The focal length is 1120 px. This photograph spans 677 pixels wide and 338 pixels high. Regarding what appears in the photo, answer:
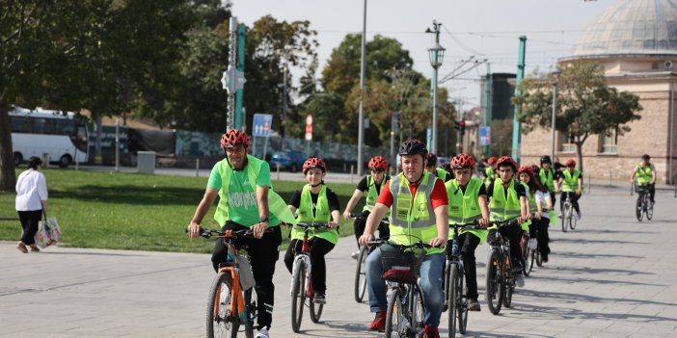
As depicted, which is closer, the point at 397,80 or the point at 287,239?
the point at 287,239

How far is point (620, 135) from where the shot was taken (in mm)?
67438

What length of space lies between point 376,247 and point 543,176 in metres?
12.6

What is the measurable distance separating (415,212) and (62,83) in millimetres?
25143

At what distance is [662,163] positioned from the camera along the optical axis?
7044 centimetres

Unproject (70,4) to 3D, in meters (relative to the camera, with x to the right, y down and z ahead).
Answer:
(-7.53, -4.64, 31.50)

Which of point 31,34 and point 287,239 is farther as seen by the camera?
point 31,34

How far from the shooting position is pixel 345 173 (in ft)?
216

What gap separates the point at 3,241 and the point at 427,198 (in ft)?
40.6

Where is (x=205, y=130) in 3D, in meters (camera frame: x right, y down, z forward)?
(-8.22, -2.39, 69.31)

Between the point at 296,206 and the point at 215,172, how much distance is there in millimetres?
2754

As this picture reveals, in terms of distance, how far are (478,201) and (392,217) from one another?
3.39 m

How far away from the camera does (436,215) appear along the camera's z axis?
7.82 m

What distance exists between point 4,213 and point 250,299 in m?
17.6

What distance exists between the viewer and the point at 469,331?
10.1 metres

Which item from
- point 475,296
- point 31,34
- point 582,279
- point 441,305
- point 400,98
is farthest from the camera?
point 400,98

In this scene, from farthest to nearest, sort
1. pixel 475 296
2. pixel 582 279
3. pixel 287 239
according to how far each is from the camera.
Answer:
pixel 287 239
pixel 582 279
pixel 475 296

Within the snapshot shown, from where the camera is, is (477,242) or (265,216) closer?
(265,216)

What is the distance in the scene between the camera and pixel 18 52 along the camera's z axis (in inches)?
1193

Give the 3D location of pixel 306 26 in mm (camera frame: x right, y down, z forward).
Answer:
(-1873, -8276, 64875)

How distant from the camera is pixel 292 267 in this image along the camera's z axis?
1073 centimetres

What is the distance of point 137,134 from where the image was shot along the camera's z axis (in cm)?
6400

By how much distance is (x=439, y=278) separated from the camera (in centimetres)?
797
